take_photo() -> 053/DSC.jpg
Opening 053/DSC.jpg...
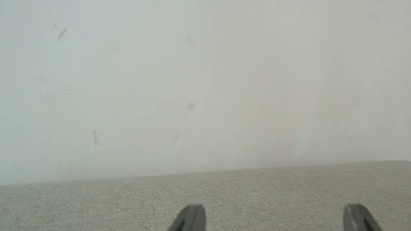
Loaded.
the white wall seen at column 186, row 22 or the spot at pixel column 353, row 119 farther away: spot at pixel column 353, row 119
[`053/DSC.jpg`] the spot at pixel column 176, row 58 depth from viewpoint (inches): 19.5
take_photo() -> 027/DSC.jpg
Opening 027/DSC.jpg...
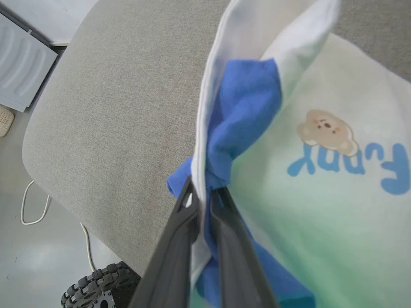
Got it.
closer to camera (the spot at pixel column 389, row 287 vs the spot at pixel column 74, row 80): spot at pixel column 389, row 287
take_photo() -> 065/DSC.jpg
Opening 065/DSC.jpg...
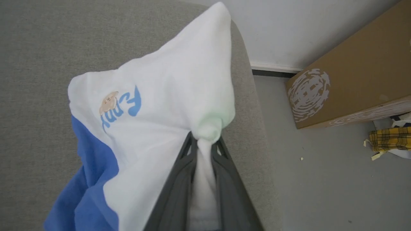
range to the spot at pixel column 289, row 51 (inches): 24.6
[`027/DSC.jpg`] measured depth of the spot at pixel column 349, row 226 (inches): 5.0
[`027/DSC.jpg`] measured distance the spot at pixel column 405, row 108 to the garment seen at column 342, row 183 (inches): 2.7
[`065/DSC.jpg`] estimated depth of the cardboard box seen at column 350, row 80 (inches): 19.9
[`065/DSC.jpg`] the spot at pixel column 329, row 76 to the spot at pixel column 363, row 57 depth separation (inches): 4.0
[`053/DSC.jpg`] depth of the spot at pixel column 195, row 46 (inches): 19.5
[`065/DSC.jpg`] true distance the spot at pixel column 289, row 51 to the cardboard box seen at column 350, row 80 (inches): 9.1
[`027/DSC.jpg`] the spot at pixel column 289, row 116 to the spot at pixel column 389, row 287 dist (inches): 4.6
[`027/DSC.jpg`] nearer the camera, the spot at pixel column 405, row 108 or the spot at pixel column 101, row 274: spot at pixel column 405, row 108
